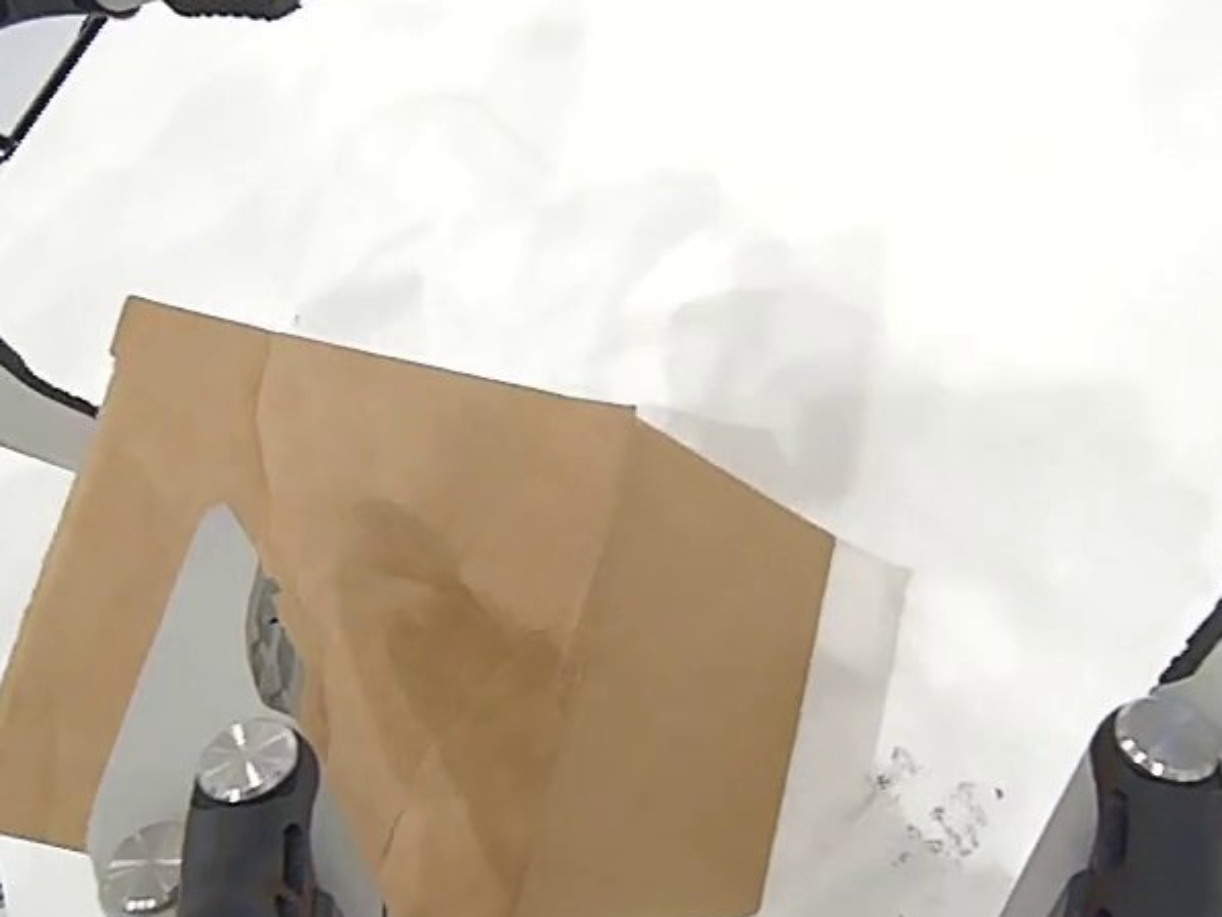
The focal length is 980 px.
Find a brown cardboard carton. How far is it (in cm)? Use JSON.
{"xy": [554, 636], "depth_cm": 14.1}
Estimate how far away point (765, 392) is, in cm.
23.5
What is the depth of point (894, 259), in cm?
22.6
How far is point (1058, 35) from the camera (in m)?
0.220
